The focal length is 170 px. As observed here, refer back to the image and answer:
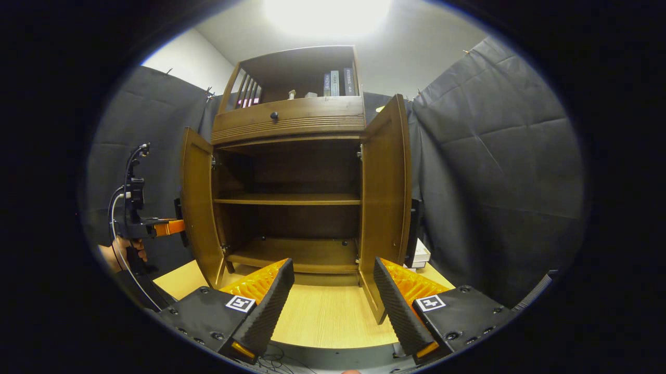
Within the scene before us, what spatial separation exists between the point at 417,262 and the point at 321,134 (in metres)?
0.662

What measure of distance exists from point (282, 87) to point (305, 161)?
0.583 m

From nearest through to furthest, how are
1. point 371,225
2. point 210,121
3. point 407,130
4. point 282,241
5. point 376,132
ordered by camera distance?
point 407,130, point 376,132, point 371,225, point 282,241, point 210,121

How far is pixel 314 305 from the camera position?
43.2cm

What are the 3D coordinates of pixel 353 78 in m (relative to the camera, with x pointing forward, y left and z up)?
(0.576, -0.086, 0.566)

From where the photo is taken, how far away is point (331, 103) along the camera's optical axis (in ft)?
1.536

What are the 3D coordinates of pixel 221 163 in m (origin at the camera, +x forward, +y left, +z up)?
(0.535, 0.438, 0.120)

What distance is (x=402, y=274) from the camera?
0.108 metres

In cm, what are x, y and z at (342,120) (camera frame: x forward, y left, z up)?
(46.5, -2.6, 24.2)

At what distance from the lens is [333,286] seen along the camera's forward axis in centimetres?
55.3

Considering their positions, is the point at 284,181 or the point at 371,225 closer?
the point at 371,225

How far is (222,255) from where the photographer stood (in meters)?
0.512

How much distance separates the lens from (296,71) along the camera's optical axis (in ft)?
2.225

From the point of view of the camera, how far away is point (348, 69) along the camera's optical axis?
591mm

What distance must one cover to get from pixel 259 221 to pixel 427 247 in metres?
1.146

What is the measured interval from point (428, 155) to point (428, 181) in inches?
8.69

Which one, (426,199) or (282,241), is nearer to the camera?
(282,241)

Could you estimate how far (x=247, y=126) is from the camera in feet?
1.552

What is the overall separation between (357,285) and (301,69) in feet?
3.957

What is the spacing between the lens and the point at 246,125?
47.3cm

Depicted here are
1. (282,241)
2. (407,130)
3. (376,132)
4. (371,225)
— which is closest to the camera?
(407,130)

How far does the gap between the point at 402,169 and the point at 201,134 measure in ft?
5.262

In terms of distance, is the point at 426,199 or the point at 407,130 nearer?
the point at 407,130
